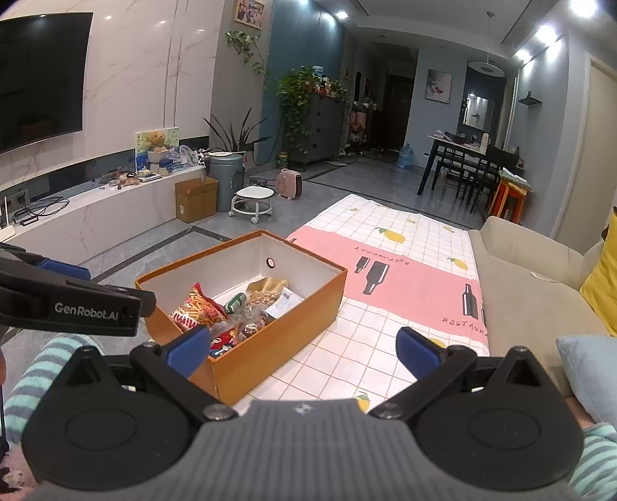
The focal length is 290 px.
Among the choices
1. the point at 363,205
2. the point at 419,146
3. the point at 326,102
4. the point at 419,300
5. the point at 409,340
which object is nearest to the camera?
the point at 409,340

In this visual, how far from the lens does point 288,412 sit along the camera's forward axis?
0.182 feet

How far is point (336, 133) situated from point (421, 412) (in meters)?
4.284

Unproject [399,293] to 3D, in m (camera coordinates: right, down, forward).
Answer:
(0.227, 0.080, 0.669)

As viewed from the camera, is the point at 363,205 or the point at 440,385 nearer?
the point at 440,385

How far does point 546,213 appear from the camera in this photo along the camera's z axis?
6.214 ft

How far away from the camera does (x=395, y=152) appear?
5468 mm

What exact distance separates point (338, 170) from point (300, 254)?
336.3 cm

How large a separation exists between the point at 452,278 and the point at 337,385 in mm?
527

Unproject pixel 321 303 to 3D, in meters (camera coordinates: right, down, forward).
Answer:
(0.027, 0.069, 0.465)

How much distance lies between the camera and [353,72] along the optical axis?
437.9cm

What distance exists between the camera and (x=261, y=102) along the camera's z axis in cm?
258.1

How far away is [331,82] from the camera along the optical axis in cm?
348.9

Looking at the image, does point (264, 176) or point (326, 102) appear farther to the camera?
point (326, 102)

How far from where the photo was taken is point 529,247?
0.958m

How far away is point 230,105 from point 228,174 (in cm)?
85.4

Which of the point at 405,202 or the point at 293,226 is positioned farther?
the point at 405,202

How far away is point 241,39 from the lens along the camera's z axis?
6.389 feet

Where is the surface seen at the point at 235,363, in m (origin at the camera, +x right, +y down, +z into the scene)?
(-0.085, 0.125, 0.330)

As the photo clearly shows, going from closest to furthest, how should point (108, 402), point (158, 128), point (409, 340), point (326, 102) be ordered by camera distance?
point (108, 402)
point (409, 340)
point (158, 128)
point (326, 102)

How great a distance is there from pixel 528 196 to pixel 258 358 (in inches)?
123.62

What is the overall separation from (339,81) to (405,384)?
4685 millimetres

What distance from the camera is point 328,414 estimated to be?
0.055 meters
